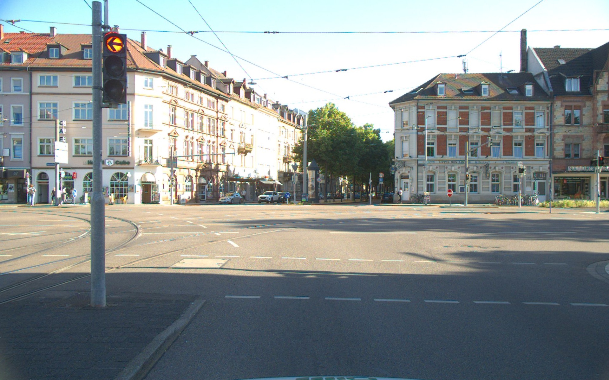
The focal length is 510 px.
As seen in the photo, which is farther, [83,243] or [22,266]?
[83,243]

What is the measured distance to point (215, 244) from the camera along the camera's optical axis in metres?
12.9

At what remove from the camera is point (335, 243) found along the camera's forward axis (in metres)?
13.6

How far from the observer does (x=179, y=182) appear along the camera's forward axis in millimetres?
62675

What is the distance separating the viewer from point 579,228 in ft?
63.7

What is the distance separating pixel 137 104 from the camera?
57.1 metres

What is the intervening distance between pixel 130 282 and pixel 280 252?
438 cm

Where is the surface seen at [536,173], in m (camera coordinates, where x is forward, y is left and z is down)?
(58.39, -25.92, -1.43)

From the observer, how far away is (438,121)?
5796 centimetres

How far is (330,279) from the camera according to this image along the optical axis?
27.4 feet

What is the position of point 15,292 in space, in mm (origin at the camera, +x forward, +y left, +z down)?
(6961, 4003, 1365)

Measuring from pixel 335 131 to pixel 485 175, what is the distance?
70.0ft

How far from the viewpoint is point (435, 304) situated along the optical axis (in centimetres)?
686

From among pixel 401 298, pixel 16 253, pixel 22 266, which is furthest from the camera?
pixel 16 253

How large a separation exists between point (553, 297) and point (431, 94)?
53.4 metres

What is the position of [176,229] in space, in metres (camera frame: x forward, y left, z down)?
(17.43, 4.53, 1.38)

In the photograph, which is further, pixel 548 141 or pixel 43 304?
pixel 548 141

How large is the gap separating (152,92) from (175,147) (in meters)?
7.12

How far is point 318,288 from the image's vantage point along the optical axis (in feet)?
24.9

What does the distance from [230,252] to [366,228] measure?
27.0 feet

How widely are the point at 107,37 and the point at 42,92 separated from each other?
58.5 meters

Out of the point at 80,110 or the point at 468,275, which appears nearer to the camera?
the point at 468,275

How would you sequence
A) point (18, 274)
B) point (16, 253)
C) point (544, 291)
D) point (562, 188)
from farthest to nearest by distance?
point (562, 188)
point (16, 253)
point (18, 274)
point (544, 291)
